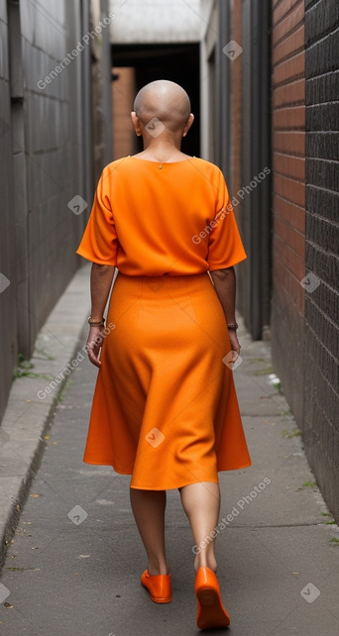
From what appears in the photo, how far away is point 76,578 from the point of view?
14.6ft

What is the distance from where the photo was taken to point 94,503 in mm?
5420

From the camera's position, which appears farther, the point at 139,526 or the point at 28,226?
the point at 28,226

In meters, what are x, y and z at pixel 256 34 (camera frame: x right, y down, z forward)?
(0.71, -2.34, 9.27)

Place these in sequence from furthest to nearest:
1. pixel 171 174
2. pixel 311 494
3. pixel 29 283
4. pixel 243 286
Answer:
pixel 243 286 > pixel 29 283 > pixel 311 494 > pixel 171 174

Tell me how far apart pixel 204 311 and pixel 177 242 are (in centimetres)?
28

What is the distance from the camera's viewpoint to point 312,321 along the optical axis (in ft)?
19.0

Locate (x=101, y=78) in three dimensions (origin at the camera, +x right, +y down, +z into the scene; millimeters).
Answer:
(-1249, -4405, 20712)

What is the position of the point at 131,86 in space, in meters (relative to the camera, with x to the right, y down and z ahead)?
(-1.08, -6.55, 31.89)

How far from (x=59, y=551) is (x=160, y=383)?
3.81 ft

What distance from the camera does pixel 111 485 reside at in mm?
5733

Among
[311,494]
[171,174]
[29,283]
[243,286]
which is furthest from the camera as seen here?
[243,286]

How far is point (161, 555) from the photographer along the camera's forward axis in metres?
4.13

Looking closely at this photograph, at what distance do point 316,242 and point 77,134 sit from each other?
10277 mm

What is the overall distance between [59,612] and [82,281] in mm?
10909

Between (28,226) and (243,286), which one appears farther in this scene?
(243,286)

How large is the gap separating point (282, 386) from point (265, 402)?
27cm

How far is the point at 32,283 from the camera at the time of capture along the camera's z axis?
30.3 feet

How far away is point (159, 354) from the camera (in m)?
4.01

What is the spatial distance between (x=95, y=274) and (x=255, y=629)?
1.38m

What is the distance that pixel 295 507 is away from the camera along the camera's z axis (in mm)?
5288

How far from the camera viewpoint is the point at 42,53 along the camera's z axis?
34.5 feet

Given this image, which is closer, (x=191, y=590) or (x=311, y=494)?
(x=191, y=590)
